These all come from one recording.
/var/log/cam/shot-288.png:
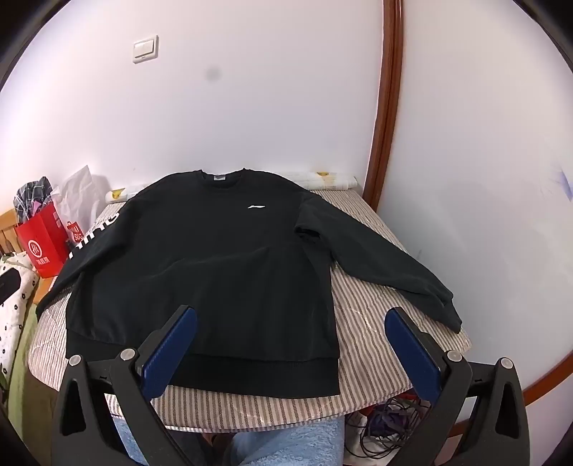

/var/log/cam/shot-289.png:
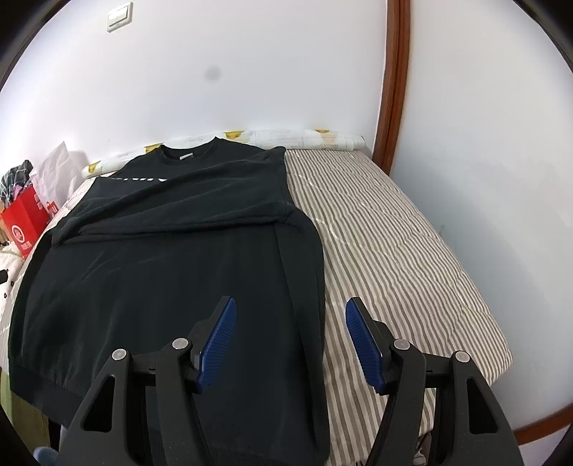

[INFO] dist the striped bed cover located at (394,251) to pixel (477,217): 27 centimeters
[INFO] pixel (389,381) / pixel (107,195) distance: 55 centimeters
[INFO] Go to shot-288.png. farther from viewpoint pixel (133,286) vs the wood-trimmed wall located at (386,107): the wood-trimmed wall located at (386,107)
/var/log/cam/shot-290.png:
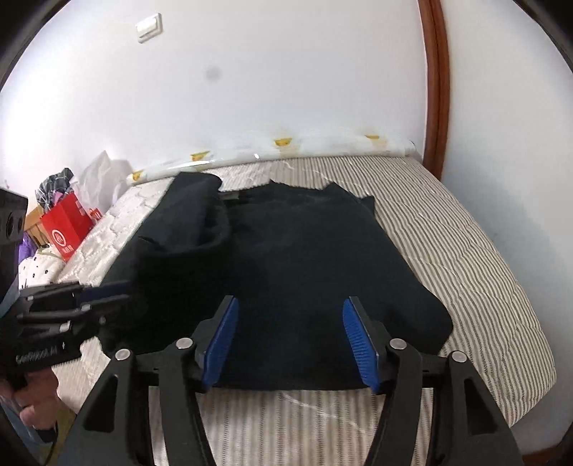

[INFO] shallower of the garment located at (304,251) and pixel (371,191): the garment located at (304,251)
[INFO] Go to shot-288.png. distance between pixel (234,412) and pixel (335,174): 79 centimeters
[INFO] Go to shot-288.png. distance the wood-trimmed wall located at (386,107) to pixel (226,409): 94 centimeters
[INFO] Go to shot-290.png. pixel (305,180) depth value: 45 centimeters
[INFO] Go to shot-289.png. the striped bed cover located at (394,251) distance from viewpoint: 30 centimeters
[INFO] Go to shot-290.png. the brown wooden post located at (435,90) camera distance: 41 centimeters
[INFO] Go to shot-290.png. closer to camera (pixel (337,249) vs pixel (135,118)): pixel (337,249)
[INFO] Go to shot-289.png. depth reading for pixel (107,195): 36 centimeters
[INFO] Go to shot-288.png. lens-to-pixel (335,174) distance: 80 centimeters
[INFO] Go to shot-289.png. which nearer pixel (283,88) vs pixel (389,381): pixel (389,381)
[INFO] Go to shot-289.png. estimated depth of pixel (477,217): 35 centimeters
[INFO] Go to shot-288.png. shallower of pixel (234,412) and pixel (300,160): pixel (234,412)
